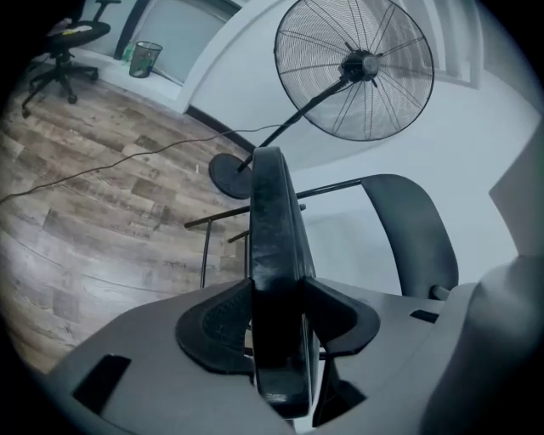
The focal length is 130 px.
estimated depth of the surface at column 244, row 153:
1.164 m.
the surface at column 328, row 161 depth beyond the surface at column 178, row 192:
0.199 m.
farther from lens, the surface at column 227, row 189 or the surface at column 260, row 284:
The surface at column 227, row 189.
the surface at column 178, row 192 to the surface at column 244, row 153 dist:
0.776 m.
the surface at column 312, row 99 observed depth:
0.517 m.
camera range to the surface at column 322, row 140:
0.889 m.
